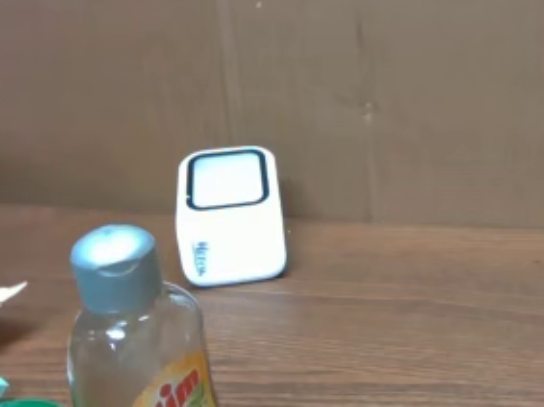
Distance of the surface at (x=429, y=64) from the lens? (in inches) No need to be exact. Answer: about 22 in
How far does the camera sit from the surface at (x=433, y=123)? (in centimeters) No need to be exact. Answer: about 58 cm
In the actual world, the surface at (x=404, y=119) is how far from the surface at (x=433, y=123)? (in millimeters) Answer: about 28 mm
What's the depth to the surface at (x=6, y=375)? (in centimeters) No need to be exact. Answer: about 47 cm
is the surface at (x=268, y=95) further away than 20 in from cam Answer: yes
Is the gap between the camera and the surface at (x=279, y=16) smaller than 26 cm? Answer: no
